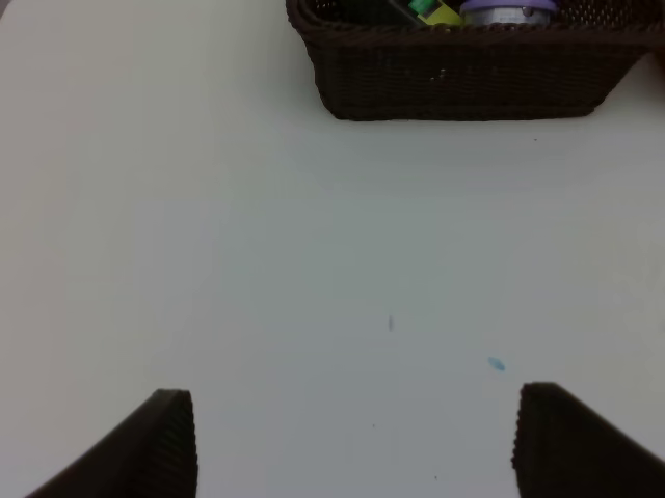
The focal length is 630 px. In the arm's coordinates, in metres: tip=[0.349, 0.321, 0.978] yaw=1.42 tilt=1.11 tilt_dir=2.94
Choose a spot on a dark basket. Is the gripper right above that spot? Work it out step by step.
Dark basket: at (468, 73)
Where the gripper would land: below the image
Offset right in the image ≈ 0.117 m
Offset up in the image ≈ 0.367 m
Image right, in the arm's axes = (cos(yaw), sin(yaw)) = (cos(1.42), sin(1.42)) = (0.150, 0.989)
Image up, in the arm's axes = (-sin(yaw), cos(yaw)) = (-0.989, 0.150)
Move = offset right * image right + offset up * image up = 0.117 * (0.150, 0.989) + 0.367 * (-0.989, 0.150) = (-0.345, 0.171) m
Target = tip + move = (0.349, 0.321) + (-0.345, 0.171) = (0.004, 0.492) m
Length of the move = sqrt((-0.345)^2 + 0.171^2) = 0.385 m
Lined up (within 0.02 m)? 0.385 >= 0.02, so no
